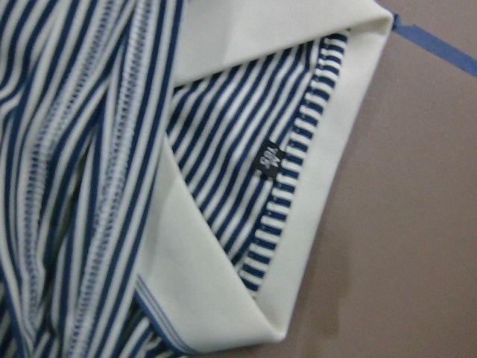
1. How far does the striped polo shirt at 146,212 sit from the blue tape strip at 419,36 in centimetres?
17
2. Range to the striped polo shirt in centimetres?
15
